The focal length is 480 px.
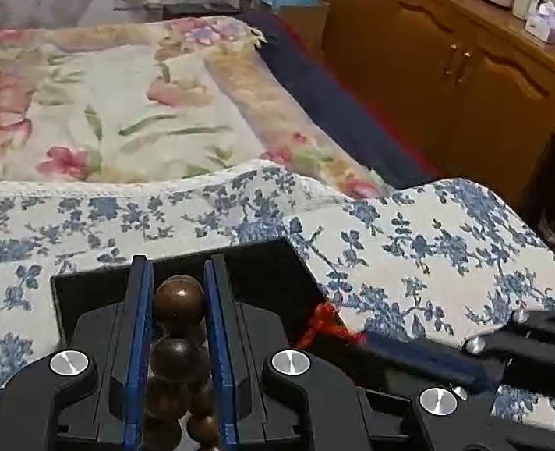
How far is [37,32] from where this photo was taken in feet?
3.518

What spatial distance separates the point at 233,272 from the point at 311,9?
1.714 m

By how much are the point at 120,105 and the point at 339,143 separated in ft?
1.532

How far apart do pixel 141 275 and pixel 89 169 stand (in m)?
0.714

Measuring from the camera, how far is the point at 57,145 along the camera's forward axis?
784 millimetres

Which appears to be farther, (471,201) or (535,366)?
(471,201)

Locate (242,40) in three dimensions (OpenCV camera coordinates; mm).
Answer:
(-88, -505, 1245)

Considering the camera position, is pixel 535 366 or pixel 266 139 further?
pixel 266 139

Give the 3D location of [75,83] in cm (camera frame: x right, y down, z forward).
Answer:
(-44.2, -31.0, 95.5)

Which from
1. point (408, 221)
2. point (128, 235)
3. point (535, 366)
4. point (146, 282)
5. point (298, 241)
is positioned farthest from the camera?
point (128, 235)

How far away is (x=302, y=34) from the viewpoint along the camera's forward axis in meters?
1.780

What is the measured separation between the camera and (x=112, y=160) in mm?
796

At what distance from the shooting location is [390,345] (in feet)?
0.570

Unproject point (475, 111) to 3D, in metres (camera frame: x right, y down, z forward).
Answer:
(0.632, -0.326, 1.389)

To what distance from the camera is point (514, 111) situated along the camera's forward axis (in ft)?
4.177

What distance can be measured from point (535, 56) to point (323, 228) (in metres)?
1.162

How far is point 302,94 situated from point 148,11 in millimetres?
1162

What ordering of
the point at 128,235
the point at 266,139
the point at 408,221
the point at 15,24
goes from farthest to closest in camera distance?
the point at 15,24, the point at 266,139, the point at 128,235, the point at 408,221

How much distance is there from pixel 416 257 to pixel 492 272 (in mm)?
74

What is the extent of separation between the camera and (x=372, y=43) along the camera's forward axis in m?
1.671

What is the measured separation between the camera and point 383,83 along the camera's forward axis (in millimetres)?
1679

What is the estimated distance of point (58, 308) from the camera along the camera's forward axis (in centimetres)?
19.8

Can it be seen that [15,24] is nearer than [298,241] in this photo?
No
